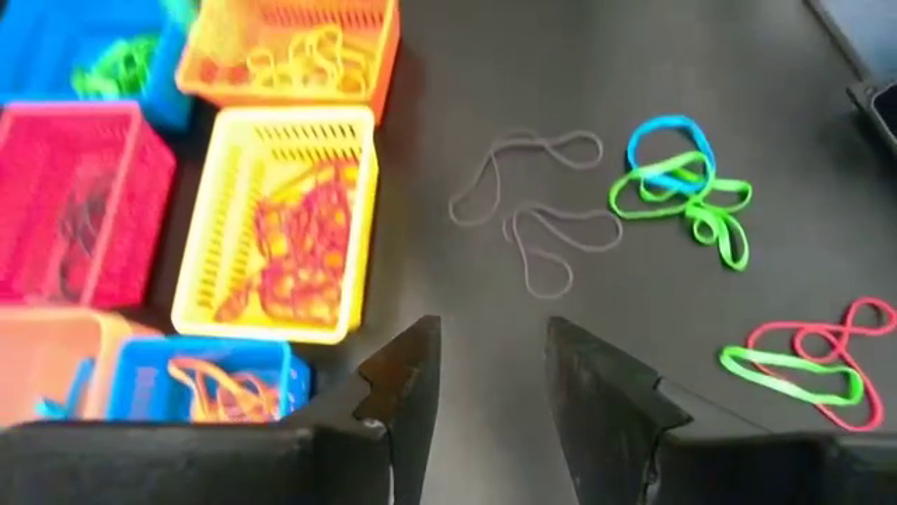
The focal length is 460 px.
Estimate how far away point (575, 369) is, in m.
0.083
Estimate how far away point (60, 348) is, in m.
0.340
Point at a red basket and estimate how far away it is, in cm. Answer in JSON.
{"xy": [86, 156], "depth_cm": 38.2}
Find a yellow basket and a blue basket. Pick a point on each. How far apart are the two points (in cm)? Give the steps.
Yellow basket: pixel (272, 145), depth ≈ 33.9 cm
Blue basket: pixel (147, 399), depth ≈ 29.0 cm
Offset in the image plane ≈ 18.6 cm
Depth offset = 33.9 - 29.0 = 4.9 cm
Straight-line distance = √(offset in the image plane² + depth offset²) = √(18.6² + 4.9²) = 19.2 cm
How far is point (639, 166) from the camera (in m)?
0.324
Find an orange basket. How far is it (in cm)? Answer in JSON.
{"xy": [275, 51], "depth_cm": 38.8}
